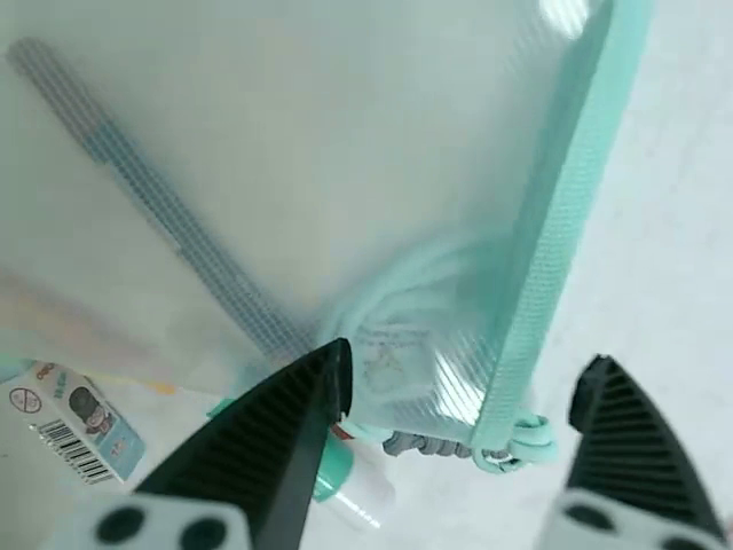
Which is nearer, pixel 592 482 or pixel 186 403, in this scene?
pixel 592 482

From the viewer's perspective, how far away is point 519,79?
129mm

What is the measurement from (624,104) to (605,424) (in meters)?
0.074

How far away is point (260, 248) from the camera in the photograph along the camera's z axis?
15.8 centimetres

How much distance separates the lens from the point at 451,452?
17.3 centimetres

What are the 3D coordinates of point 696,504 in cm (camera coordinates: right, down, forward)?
(4.9, 3.5, 7.8)

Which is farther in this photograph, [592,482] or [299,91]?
[299,91]

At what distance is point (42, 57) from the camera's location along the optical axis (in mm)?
138

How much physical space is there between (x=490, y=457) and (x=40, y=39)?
178mm

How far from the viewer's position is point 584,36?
122 millimetres

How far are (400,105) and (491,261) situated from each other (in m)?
0.051

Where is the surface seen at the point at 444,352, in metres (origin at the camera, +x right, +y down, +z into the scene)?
(0.020, 0.023, 0.153)

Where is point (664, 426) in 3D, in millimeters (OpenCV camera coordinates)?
(53, 28, 95)

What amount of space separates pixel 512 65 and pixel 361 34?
0.038 m

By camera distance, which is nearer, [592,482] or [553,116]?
[592,482]

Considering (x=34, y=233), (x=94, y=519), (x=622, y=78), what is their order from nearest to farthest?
(x=94, y=519) → (x=622, y=78) → (x=34, y=233)

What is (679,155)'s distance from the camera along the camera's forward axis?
134 mm

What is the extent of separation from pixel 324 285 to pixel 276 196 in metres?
0.031

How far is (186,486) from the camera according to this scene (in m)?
0.081

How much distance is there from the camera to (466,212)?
14.5 cm

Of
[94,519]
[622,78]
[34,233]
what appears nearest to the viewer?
[94,519]

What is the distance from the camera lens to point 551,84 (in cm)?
12.8

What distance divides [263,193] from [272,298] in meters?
0.035
